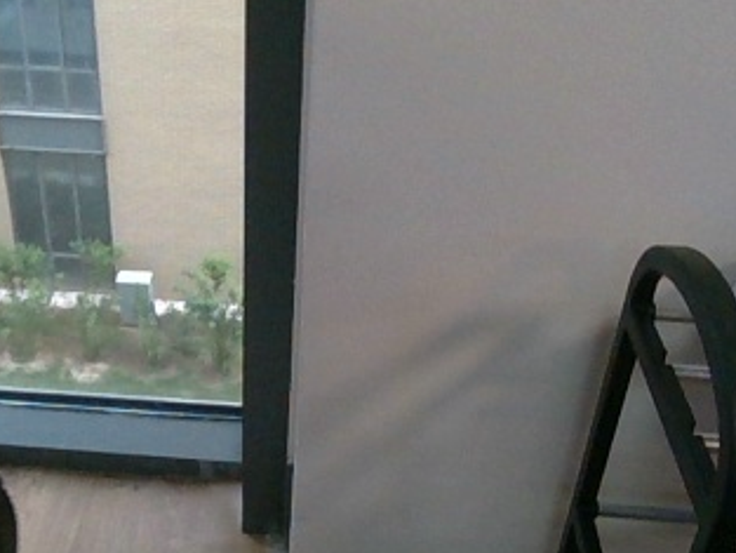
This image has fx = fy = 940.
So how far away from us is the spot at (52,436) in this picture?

1117 millimeters

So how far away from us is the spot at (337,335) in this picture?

612 millimeters

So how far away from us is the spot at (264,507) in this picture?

978 millimeters

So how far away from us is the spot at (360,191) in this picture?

564 millimeters

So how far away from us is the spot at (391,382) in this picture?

629 millimeters

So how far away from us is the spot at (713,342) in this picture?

426 millimeters

